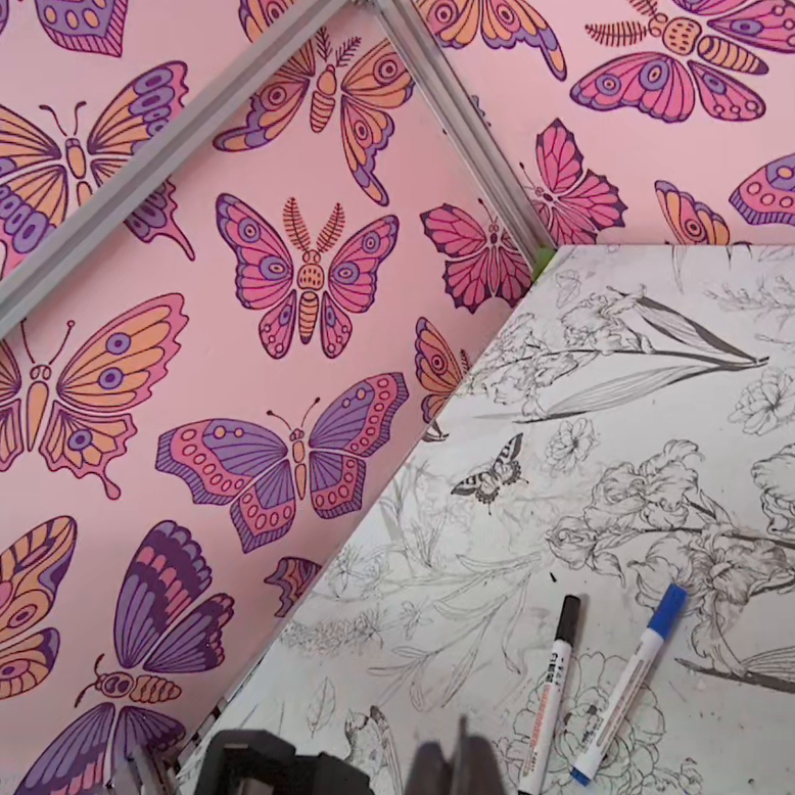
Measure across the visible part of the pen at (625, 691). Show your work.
Physical size ~ 13.6 cm
Edge pixels: (576, 780), (682, 589)
Size in pixels = sqrt((682 - 576)**2 + (780 - 589)**2) = 218 px
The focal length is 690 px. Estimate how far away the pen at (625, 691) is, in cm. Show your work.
Depth = focal length * physical size / size in pixels = 690 * 13.6 / 218 = 43.0 cm
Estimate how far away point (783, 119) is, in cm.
57.7
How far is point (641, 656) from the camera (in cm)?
46.2
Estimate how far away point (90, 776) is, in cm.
70.8
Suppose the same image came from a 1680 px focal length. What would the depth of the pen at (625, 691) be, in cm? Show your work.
Depth = focal length * physical size / size in pixels = 1680 * 13.6 / 218 = 104.8 cm
